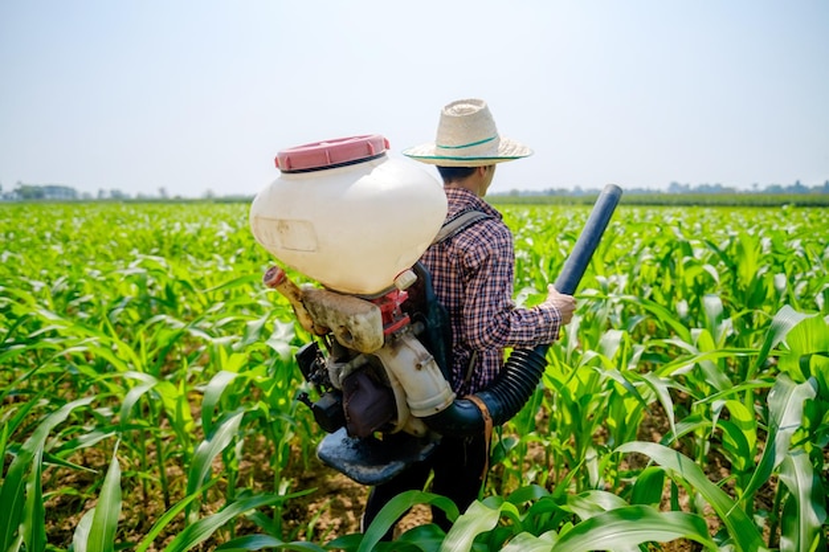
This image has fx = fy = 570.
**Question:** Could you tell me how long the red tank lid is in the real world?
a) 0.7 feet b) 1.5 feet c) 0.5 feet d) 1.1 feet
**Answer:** a)

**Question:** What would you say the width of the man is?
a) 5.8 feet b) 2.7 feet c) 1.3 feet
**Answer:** c)

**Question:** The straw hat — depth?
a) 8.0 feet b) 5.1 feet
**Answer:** b)

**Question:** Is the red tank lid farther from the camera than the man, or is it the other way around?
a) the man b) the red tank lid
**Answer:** a)

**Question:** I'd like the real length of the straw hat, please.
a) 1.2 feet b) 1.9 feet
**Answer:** a)

